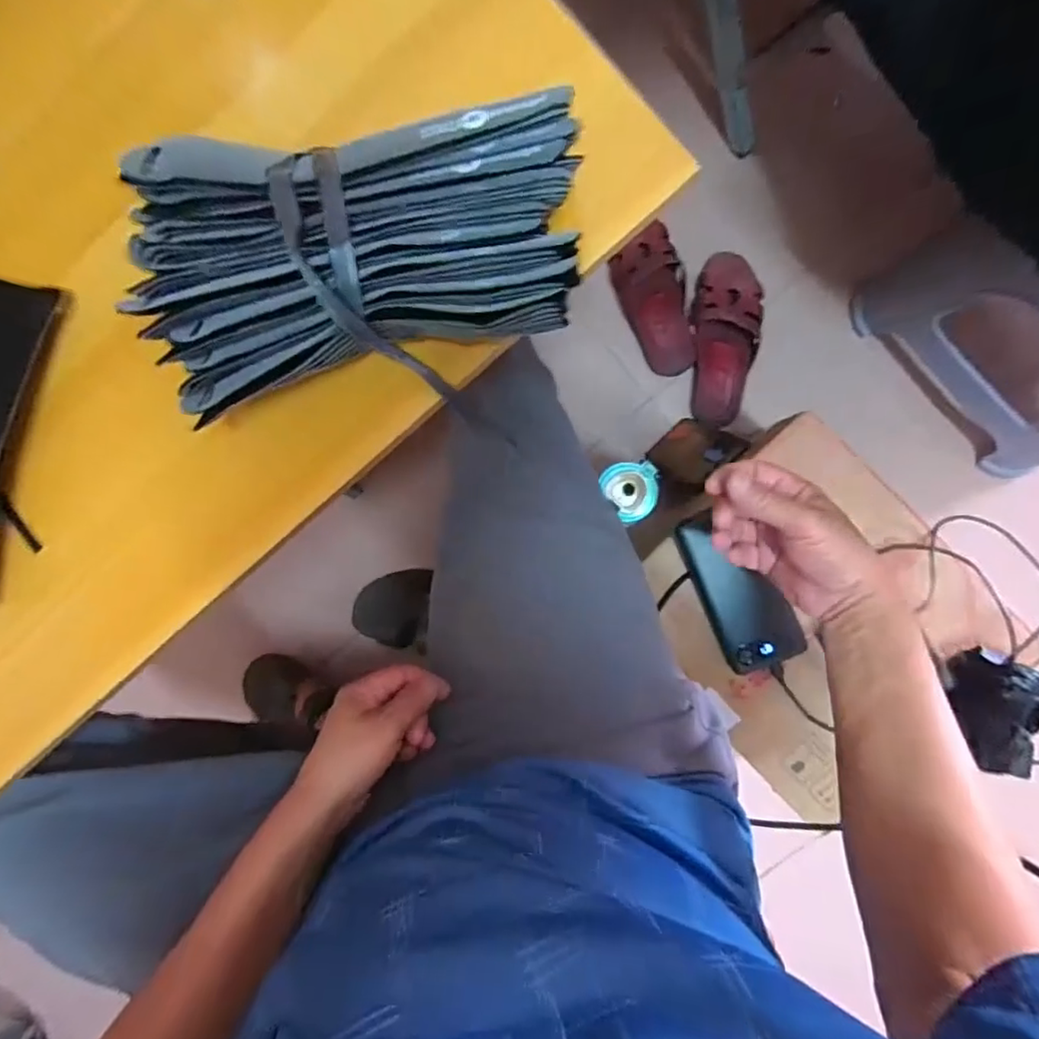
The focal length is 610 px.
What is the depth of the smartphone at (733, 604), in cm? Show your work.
Opposite edges: (707, 514), (777, 666)
True size across the line of sight ≈ 15.9 cm
Size in the image = √((777 - 707)² + (666 - 514)²) = 167 px
Distance = focal length · true size / size in the image = 610 · 15.9 / 167 = 58.1 cm
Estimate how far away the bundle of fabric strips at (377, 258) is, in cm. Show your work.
Opposite edges: (121, 301), (579, 240)
True size across the line of sight ≈ 23.6 cm
Size in the image = √((579 - 121)² + (301 - 240)²) = 462 px
Distance = focal length · true size / size in the image = 610 · 23.6 / 462 = 31.2 cm
